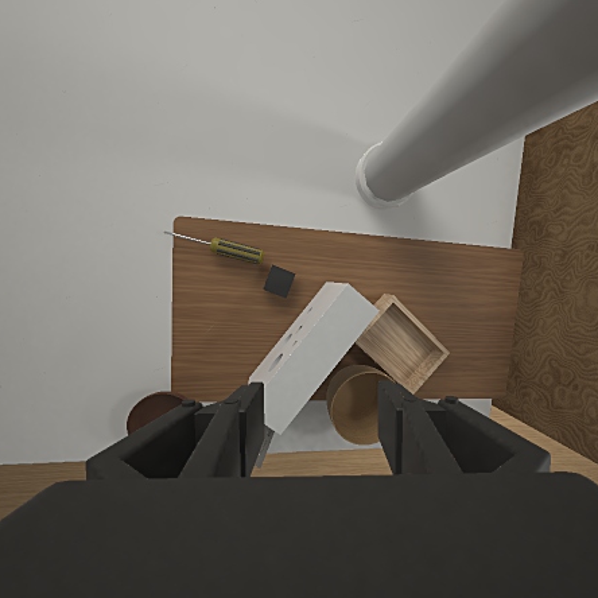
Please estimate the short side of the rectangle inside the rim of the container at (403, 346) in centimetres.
~7.3 centimeters.

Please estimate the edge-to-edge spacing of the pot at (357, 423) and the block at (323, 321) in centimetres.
~3.8 centimeters.

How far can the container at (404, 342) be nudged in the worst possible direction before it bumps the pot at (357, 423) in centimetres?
~0.7 centimeters.

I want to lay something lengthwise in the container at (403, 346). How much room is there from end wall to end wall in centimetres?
~11.6 centimeters.

